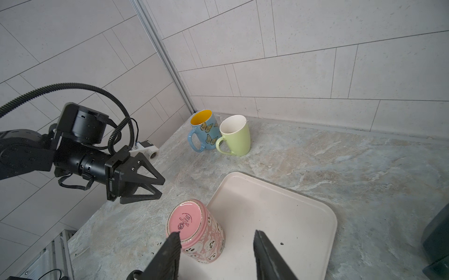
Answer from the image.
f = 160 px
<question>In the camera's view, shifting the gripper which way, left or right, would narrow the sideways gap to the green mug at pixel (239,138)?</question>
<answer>Right.</answer>
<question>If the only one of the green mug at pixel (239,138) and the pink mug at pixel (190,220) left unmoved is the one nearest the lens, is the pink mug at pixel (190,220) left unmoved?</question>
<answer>Yes.</answer>
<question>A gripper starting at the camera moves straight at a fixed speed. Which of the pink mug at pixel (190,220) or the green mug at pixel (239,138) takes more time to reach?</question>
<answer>The green mug.</answer>
